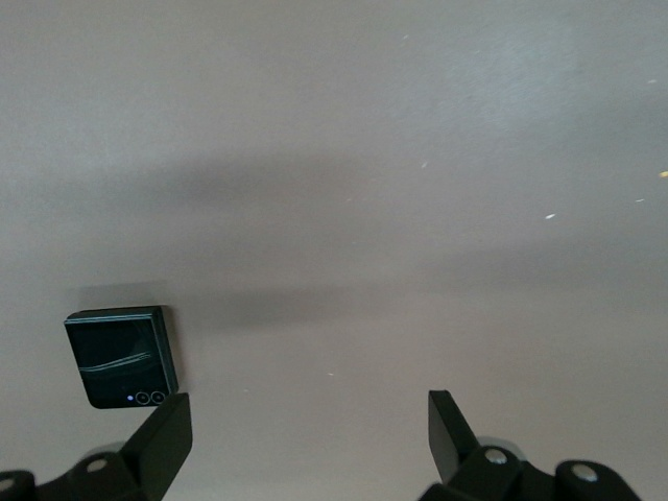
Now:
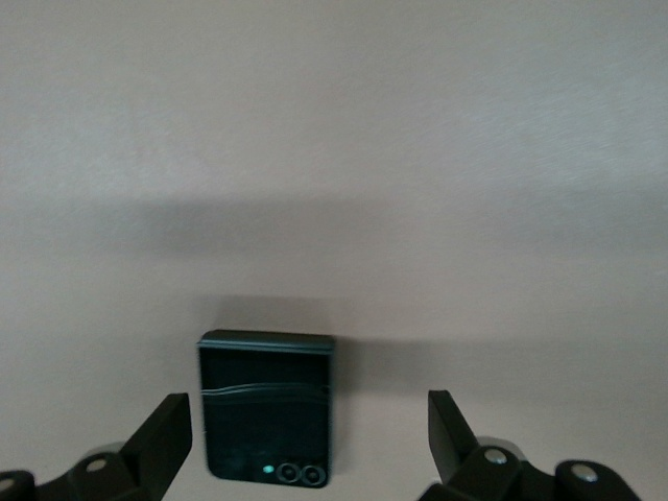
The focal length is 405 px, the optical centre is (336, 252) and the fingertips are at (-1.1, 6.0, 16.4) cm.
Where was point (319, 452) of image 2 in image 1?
[160, 382]
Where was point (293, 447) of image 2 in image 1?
[143, 381]
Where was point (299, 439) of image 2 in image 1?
[145, 376]
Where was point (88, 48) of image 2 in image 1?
out of view
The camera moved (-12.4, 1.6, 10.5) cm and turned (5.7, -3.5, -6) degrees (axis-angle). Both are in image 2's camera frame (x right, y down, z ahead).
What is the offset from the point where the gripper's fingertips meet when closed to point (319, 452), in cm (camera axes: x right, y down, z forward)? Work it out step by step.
Match in image 1: (160, 382)
Lens distortion: small
With the camera's turn undone = (160, 382) rotated by (-5.7, 3.5, 6) degrees = (168, 406)
Shift in x = 168 − 319 = -151 px
Pixels from centre = 168 − 336 = -168 px
Depth = (focal length × move right − pixels from centre × move ahead) / shift = (405 × (-12.4) − (-168) × 10.5) / (-151) = (-5022 − (-1764)) / (-151) = -3258 / (-151) = 21.6 cm
Right of the camera = (x − centre x) × depth / focal length = (319 − 336) × 21.6 / 405 = -0.9 cm
Down from the camera = (y − centre y) × depth / focal length = (452 − 252) × 21.6 / 405 = 10.7 cm
Offset = (right, down, depth) − fingertips = (-0.9, 10.7, 21.6) − (-1.1, 6.0, 16.4) = (0.2, 4.7, 5.2) cm
Would closing now pinch that exact spot? no
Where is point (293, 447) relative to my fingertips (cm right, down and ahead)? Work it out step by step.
Match in image 1: (143, 381)
Lens distortion: small
With the camera's turn undone = (143, 381) rotated by (-5.7, 3.5, 6) degrees = (152, 402)
Shift in x = 152 − 293 = -141 px
Pixels from centre = 152 − 336 = -184 px
Depth = (focal length × move right − pixels from centre × move ahead) / shift = (405 × (-12.4) − (-184) × 10.5) / (-141) = (-5022 − (-1932)) / (-141) = -3090 / (-141) = 21.9 cm
Right of the camera = (x − centre x) × depth / focal length = (293 − 336) × 21.9 / 405 = -2.3 cm
Down from the camera = (y − centre y) × depth / focal length = (447 − 252) × 21.9 / 405 = 10.5 cm
Offset = (right, down, depth) − fingertips = (-2.3, 10.5, 21.9) − (-1.1, 6.0, 16.4) = (-1.2, 4.5, 5.5) cm
Would closing now pinch that exact spot? no
